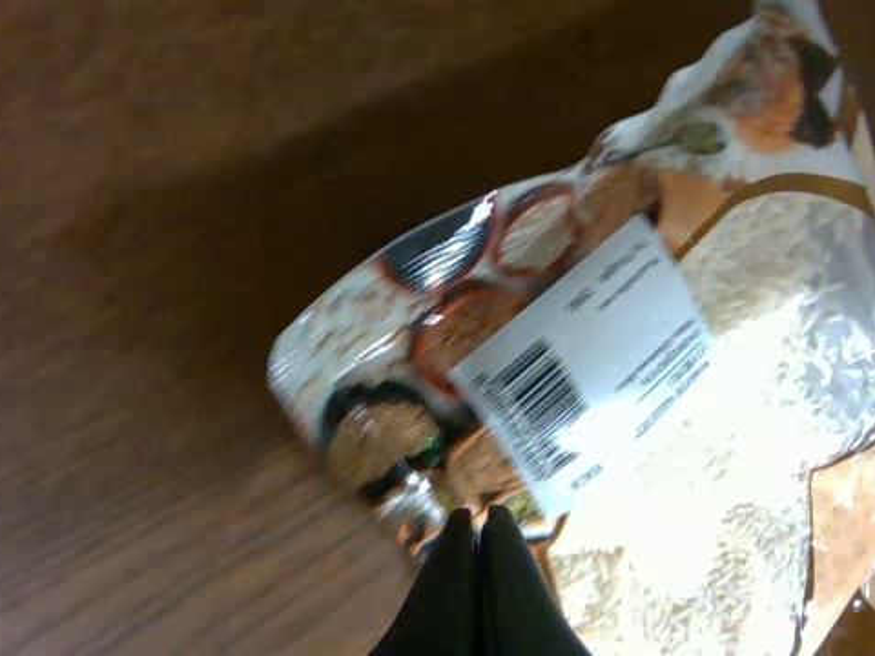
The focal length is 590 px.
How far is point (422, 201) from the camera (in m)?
0.116
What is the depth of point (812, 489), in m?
0.154
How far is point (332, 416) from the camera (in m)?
0.100
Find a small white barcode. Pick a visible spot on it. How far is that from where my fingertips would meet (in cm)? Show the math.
Where the fingertips would meet: at (480, 538), depth ≈ 9.5 cm
Small white barcode: at (533, 394), depth ≈ 10.7 cm
Ahead = object depth − fingertip depth = 10.7 − 9.5 = 1.2 cm
Right of the fingertips ≈ 0.9 cm
Down from the fingertips ≈ -2.2 cm
Distance = √(ahead² + right² + down²) = √(1.2² + 0.9² + (-2.2)²) = 2.7 cm
